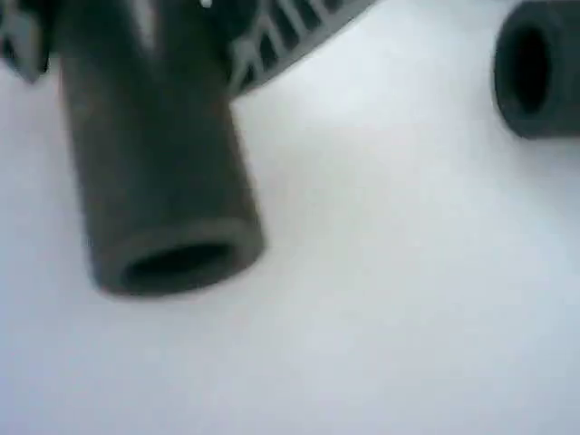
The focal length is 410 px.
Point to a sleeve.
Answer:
(158,181)

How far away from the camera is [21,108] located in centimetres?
18.0

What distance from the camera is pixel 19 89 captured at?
0.18 meters
